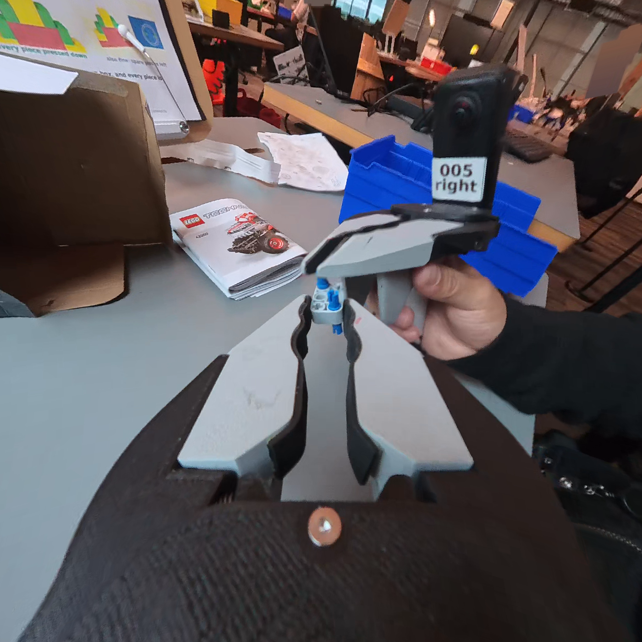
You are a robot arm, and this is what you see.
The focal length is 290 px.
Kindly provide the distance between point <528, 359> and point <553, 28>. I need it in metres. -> About 7.438 metres apart.
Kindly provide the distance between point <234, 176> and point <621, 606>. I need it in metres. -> About 0.605 metres apart.
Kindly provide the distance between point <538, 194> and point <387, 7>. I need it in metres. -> About 6.655 metres apart.
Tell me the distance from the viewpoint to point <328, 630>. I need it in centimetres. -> That's 3.8 centimetres.
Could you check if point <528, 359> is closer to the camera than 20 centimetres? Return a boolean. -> False
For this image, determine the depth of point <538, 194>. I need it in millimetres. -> It's 670 millimetres away.
